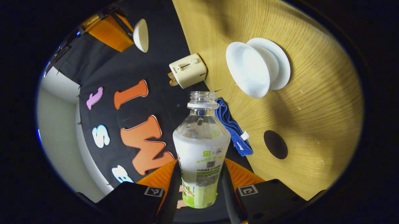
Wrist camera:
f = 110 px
the spot at (198,125) camera range:
9.5cm
camera-to-spot at (168,44) distance:
63.5cm
depth at the spot at (234,119):
44.5cm
camera range to the spot at (174,44):
65.3cm
the spot at (198,125) distance from the spot at (153,159):
58.7cm
farther object (the spot at (153,159) | the spot at (186,67)):
the spot at (153,159)
the spot at (266,149) distance to camera:
26.6cm
